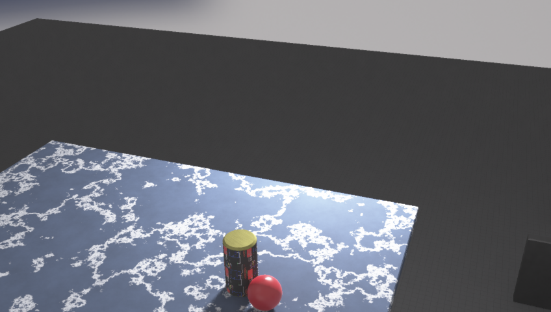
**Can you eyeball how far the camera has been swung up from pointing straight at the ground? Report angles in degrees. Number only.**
62

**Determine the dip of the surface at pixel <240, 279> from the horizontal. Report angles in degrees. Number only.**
90

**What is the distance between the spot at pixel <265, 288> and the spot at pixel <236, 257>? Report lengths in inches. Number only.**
3

